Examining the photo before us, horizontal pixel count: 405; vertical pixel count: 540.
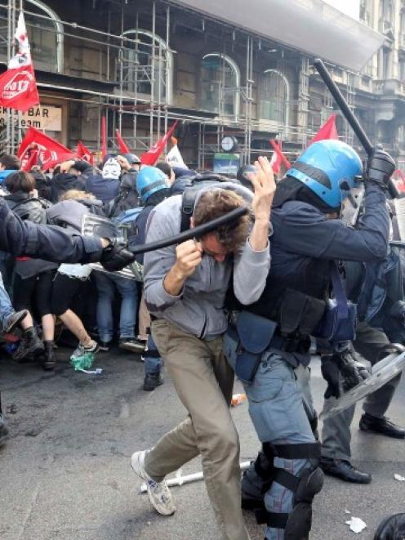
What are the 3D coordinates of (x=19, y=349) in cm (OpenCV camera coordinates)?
(-150, 65, 516)

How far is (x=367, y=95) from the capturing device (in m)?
32.2

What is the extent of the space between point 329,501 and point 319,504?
0.07 meters

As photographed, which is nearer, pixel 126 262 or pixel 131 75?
pixel 126 262

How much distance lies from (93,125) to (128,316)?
1111cm

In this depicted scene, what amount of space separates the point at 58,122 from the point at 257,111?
975cm

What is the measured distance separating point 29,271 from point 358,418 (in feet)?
9.75

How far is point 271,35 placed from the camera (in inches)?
848

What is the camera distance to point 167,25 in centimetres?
1602

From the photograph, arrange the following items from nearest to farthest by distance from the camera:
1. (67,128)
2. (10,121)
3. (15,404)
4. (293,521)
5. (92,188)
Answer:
1. (293,521)
2. (15,404)
3. (92,188)
4. (10,121)
5. (67,128)

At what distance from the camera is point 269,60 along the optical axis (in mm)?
23469

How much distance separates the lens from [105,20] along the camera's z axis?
16375 millimetres

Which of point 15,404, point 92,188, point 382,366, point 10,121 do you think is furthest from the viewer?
point 10,121

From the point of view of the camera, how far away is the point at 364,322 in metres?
3.84

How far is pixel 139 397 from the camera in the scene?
190 inches

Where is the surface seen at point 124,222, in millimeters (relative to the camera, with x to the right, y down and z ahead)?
(-693, -421, 5609)

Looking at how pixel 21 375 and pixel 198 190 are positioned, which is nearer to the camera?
pixel 198 190

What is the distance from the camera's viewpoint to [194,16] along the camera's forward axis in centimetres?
1805

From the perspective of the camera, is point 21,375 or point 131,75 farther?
point 131,75

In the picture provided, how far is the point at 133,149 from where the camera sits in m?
16.7

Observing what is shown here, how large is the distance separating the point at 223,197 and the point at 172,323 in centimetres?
67

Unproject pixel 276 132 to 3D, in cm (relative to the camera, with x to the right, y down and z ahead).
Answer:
(265, -491, 2261)

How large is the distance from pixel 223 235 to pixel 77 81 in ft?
43.6
